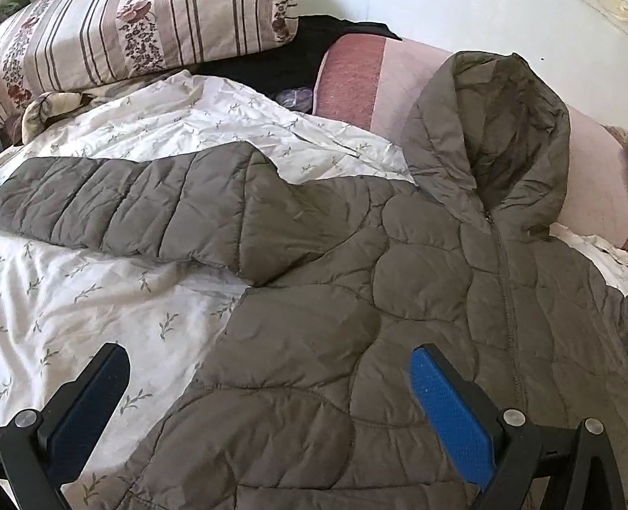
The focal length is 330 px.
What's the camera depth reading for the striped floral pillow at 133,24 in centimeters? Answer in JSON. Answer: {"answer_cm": 39.4}
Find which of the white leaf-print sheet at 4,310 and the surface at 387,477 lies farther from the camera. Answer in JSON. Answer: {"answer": "white leaf-print sheet at 4,310"}
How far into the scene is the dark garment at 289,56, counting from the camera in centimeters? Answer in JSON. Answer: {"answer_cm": 54.8}
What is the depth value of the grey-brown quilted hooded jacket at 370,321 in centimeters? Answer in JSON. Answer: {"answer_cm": 25.6}
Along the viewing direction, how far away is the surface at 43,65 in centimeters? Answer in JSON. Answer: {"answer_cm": 37.9}
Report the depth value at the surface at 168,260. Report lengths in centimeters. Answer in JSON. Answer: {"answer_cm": 25.9}
